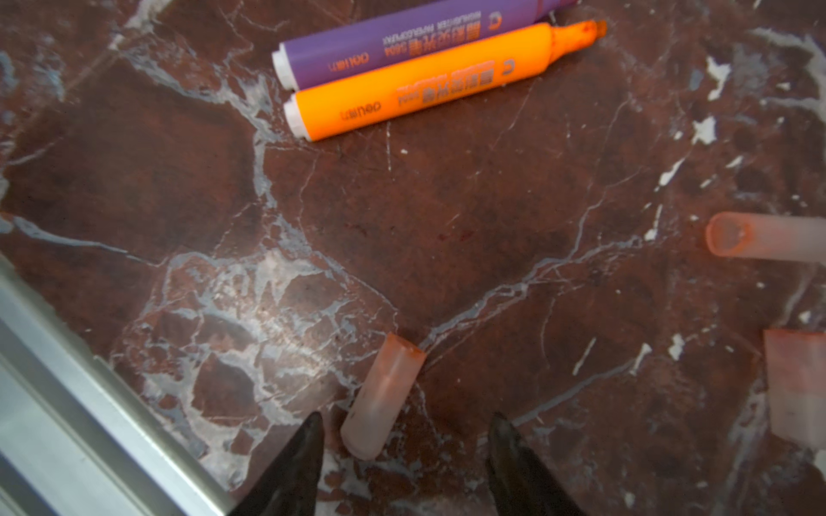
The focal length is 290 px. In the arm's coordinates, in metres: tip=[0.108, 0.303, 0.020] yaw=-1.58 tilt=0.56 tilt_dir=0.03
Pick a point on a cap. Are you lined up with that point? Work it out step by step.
Cap: at (384, 398)
Going straight down, the gripper lands at: (399, 421)
Offset right in the image: about -0.005 m
Offset up in the image: about 0.008 m
Image right, in the arm's axes = (cos(yaw), sin(yaw)) = (cos(-1.58), sin(-1.58)) = (-0.009, -1.000)
Image up, in the arm's axes = (-sin(yaw), cos(yaw)) = (1.000, -0.009)
Move = offset right * image right + offset up * image up = -0.005 * (-0.009, -1.000) + 0.008 * (1.000, -0.009) = (0.008, 0.005) m
Goal = tip + move = (0.108, 0.303) + (0.008, 0.005) = (0.116, 0.308) m
Distance to move = sqrt(0.008^2 + 0.005^2) = 0.009 m
Lined up (within 0.02 m)? 0.009 < 0.02, so yes
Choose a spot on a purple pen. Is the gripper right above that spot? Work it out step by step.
Purple pen: at (402, 40)
Going straight down, the gripper lands at: (399, 421)
Offset right in the image: about 0.001 m
Offset up in the image: about 0.126 m
Image right, in the arm's axes = (cos(yaw), sin(yaw)) = (cos(-1.58), sin(-1.58)) = (-0.009, -1.000)
Image up, in the arm's axes = (-sin(yaw), cos(yaw)) = (1.000, -0.009)
Move = offset right * image right + offset up * image up = 0.001 * (-0.009, -1.000) + 0.126 * (1.000, -0.009) = (0.126, -0.002) m
Goal = tip + move = (0.108, 0.303) + (0.126, -0.002) = (0.234, 0.301) m
Distance to move = sqrt(0.126^2 + (-0.002)^2) = 0.126 m
Lined up (within 0.02 m)? 0.126 >= 0.02, so no
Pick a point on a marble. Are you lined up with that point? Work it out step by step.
Marble: at (446, 201)
Going straight down, the gripper lands at: (399, 421)
Offset right in the image: about 0.018 m
Offset up in the image: about 0.073 m
Image right, in the arm's axes = (cos(yaw), sin(yaw)) = (cos(-1.58), sin(-1.58)) = (-0.009, -1.000)
Image up, in the arm's axes = (-sin(yaw), cos(yaw)) = (1.000, -0.009)
Move = offset right * image right + offset up * image up = 0.018 * (-0.009, -1.000) + 0.073 * (1.000, -0.009) = (0.073, -0.019) m
Goal = tip + move = (0.108, 0.303) + (0.073, -0.019) = (0.181, 0.284) m
Distance to move = sqrt(0.073^2 + (-0.019)^2) = 0.075 m
Lined up (within 0.02 m)? 0.075 >= 0.02, so no
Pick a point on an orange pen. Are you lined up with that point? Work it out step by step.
Orange pen: at (415, 85)
Going straight down, the gripper lands at: (399, 421)
Offset right in the image: about 0.006 m
Offset up in the image: about 0.109 m
Image right, in the arm's axes = (cos(yaw), sin(yaw)) = (cos(-1.58), sin(-1.58)) = (-0.009, -1.000)
Image up, in the arm's axes = (-sin(yaw), cos(yaw)) = (1.000, -0.009)
Move = offset right * image right + offset up * image up = 0.006 * (-0.009, -1.000) + 0.109 * (1.000, -0.009) = (0.109, -0.007) m
Goal = tip + move = (0.108, 0.303) + (0.109, -0.007) = (0.217, 0.296) m
Distance to move = sqrt(0.109^2 + (-0.007)^2) = 0.109 m
Lined up (within 0.02 m)? 0.109 >= 0.02, so no
